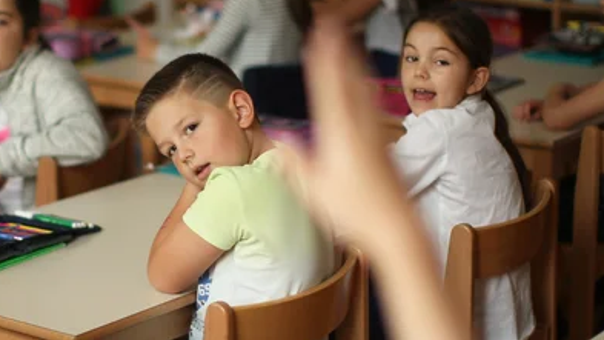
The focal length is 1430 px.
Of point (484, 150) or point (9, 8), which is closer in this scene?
point (484, 150)

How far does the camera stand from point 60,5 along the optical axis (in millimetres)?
5618

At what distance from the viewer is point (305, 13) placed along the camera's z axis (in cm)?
451

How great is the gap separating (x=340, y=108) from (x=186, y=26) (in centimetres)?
401

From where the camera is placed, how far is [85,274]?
2488 mm

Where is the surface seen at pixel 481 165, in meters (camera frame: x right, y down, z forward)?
(0.35, -0.01, 2.84)

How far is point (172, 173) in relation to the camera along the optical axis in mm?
3244

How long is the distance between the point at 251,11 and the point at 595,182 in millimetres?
1449

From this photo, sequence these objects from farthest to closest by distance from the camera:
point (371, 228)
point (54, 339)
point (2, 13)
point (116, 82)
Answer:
point (116, 82), point (2, 13), point (54, 339), point (371, 228)

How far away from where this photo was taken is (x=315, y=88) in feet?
2.79

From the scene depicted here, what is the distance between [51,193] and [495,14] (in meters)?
3.60

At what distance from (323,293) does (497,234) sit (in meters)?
0.50

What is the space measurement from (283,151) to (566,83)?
68.8 inches

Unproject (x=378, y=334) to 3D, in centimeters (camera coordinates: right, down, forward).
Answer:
(15, 33, 285)

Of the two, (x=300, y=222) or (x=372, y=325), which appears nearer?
(x=300, y=222)

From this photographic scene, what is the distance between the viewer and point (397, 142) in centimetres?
305

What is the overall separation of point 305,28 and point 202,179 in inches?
83.3

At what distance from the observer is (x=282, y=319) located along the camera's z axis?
2168 mm

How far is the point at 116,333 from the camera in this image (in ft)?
7.42

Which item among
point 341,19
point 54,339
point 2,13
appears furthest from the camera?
point 2,13

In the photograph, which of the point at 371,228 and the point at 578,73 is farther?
the point at 578,73

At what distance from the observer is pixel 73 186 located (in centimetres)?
336

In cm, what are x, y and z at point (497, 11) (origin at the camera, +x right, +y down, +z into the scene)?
(87, -71, 650)
